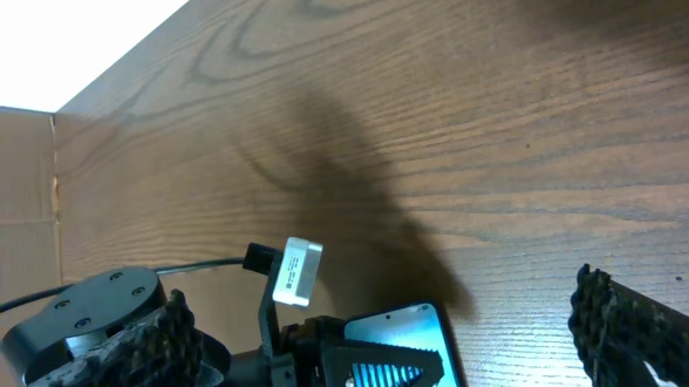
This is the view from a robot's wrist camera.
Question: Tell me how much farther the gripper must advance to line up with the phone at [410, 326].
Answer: Approx. 14.4 centimetres.

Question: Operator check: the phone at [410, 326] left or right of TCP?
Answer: Right.

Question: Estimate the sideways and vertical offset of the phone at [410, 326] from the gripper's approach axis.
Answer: Right: 2.9 centimetres, then down: 14.6 centimetres.

